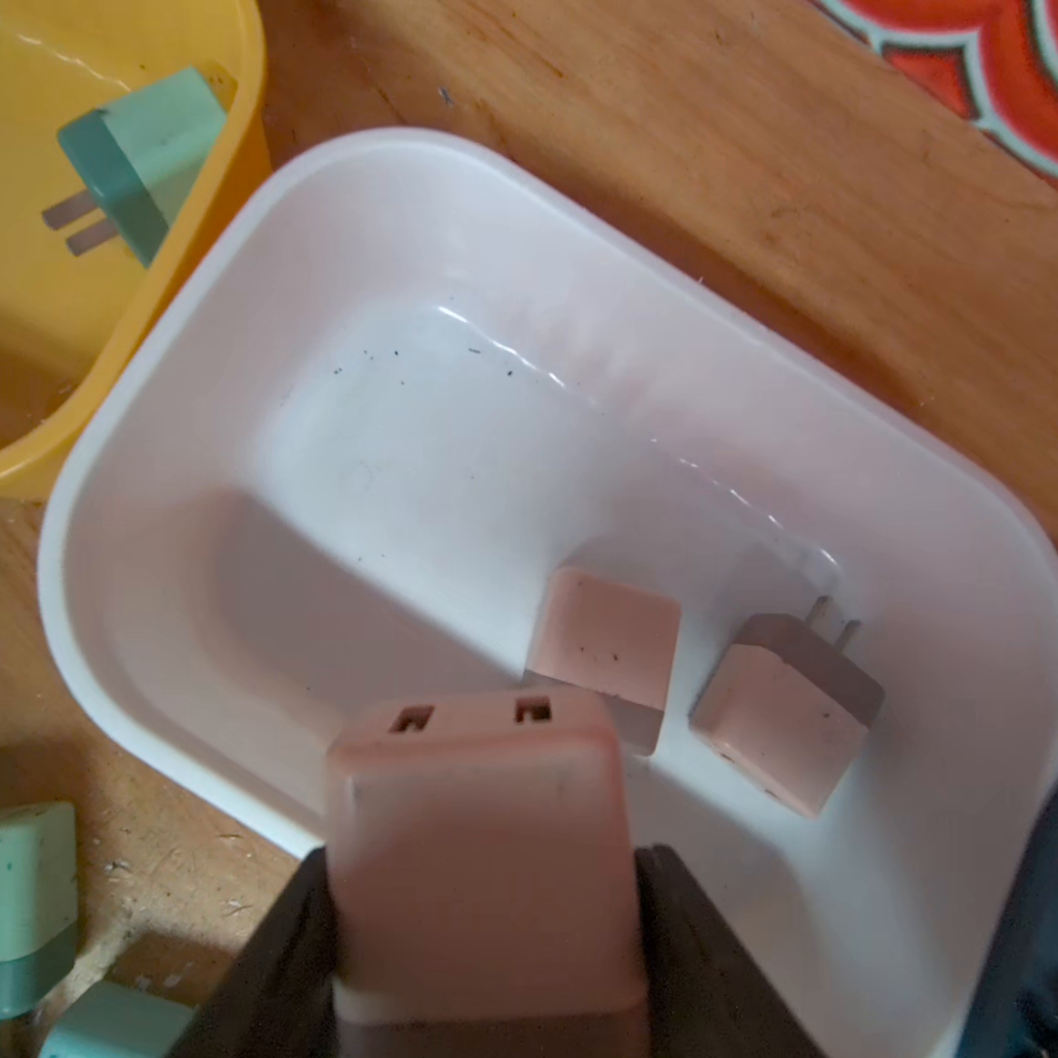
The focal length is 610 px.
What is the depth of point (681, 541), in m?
0.218
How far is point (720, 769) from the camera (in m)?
0.209
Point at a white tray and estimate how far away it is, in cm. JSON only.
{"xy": [428, 399], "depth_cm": 21.6}
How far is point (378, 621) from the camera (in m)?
0.206
